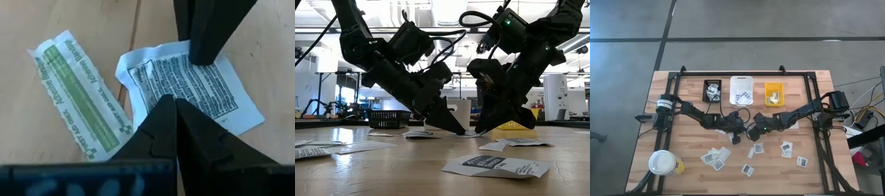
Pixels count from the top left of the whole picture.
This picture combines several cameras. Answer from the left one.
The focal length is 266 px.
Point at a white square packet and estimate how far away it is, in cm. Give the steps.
Pixel: (193, 83)
Opposite edges: (120, 82), (245, 90)
Size in pixels = √((245 - 120)² + (90 - 82)²) = 125 px
Physical size ≈ 5.7 cm
Distance from the camera = focal length × physical size / size in pixels = 266 × 5.7 / 125 = 12.1 cm
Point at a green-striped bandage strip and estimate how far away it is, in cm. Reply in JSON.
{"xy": [79, 103], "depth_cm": 11.0}
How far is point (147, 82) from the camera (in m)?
0.12
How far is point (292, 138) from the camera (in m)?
0.11
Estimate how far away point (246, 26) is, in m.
0.14
